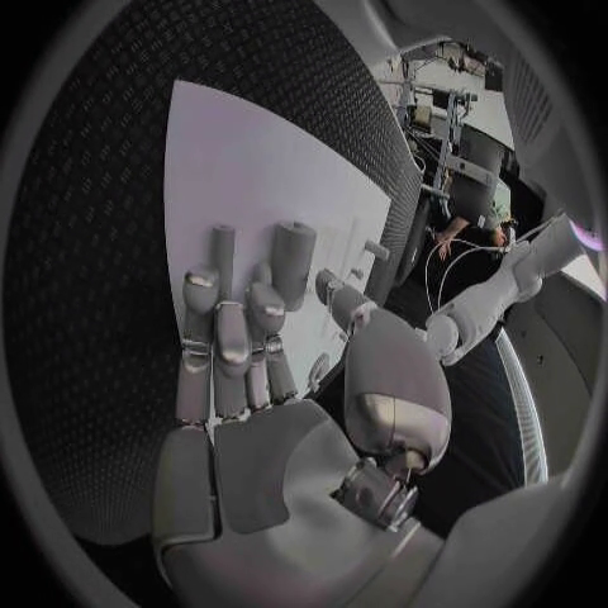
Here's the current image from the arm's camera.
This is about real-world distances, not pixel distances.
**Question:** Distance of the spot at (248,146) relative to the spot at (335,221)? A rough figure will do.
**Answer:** ~13 cm

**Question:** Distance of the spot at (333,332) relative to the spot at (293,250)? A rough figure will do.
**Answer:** ~25 cm

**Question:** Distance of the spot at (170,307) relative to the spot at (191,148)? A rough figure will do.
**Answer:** ~8 cm

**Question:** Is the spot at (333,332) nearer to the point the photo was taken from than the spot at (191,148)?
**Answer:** no

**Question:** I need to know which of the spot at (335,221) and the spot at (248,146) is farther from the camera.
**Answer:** the spot at (335,221)

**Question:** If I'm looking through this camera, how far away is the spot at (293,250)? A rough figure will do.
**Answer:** ~12 cm

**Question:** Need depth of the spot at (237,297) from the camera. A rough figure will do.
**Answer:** ~14 cm

